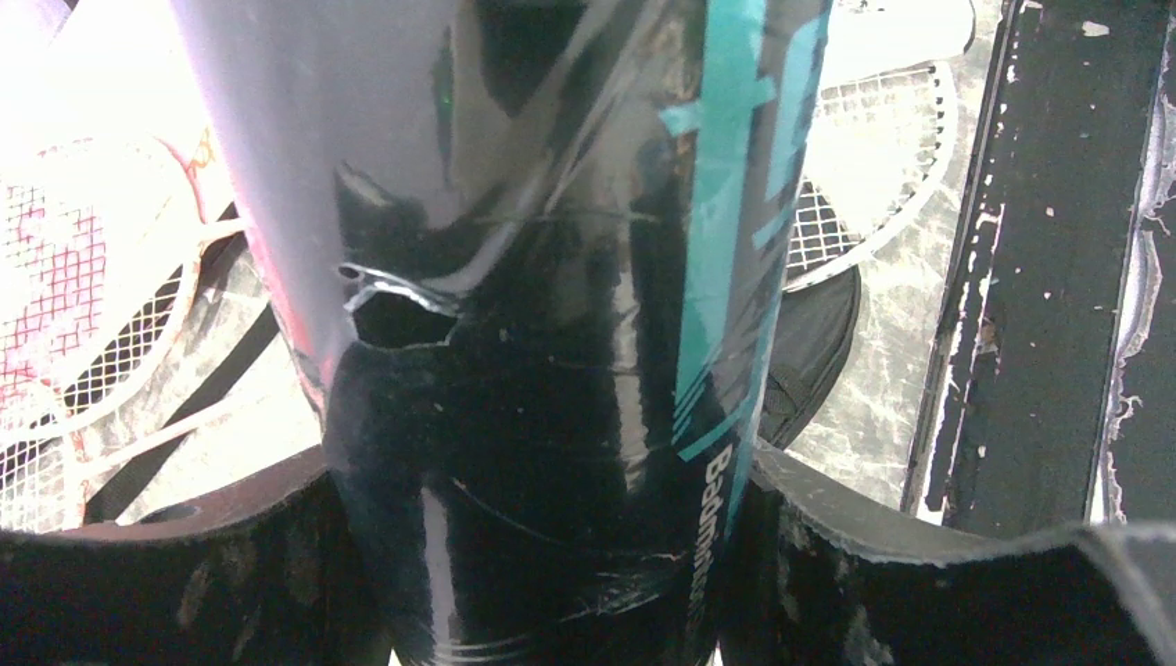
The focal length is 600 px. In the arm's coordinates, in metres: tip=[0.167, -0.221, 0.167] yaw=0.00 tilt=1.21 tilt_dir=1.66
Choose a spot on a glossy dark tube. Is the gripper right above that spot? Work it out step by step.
Glossy dark tube: at (555, 347)
Where the gripper would land: (562, 407)
Gap right in the image ~ 0.023 m
Gap up in the image ~ -0.011 m, ignoring height (the point only appears above the landing spot because of the viewpoint)
Image right, in the arm's axes = (cos(yaw), sin(yaw)) = (cos(0.00), sin(0.00)) = (1.000, 0.000)
Image up, in the arm's axes = (-sin(yaw), cos(yaw)) = (0.000, 1.000)
Move = gap right * image right + gap up * image up = 0.023 * (1.000, 0.000) + (-0.011) * (0.000, 1.000) = (0.023, -0.011) m
Goal = tip + move = (0.167, -0.221) + (0.023, -0.011) = (0.190, -0.232) m
Length of the move = sqrt(0.023**2 + (-0.011)**2) = 0.025 m
Lined up (within 0.02 m)? 0.025 >= 0.02, so no
